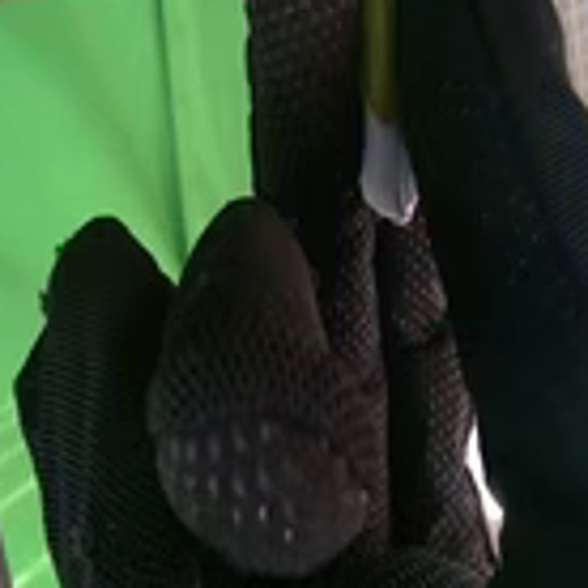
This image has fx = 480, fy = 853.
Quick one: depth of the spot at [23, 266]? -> The depth is 1.081 m.
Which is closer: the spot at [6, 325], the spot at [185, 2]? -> Should be the spot at [6, 325].
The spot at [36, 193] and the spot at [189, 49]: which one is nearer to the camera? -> It's the spot at [36, 193].
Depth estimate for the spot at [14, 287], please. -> Roughly 1.069 m.
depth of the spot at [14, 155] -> Looks like 1.070 m.
